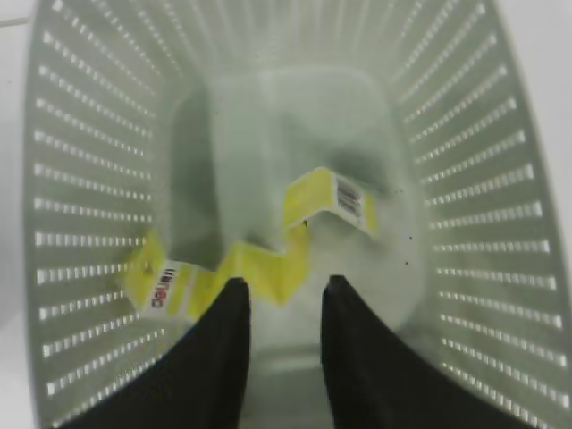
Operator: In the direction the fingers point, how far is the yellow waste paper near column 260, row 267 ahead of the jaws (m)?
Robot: approximately 0.071 meters
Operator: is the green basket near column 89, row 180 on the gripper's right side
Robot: no
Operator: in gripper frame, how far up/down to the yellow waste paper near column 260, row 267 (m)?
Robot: down 0.039 meters
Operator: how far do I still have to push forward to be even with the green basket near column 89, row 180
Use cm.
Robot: approximately 6.7 centimeters
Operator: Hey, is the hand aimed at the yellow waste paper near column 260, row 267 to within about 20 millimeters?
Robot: no
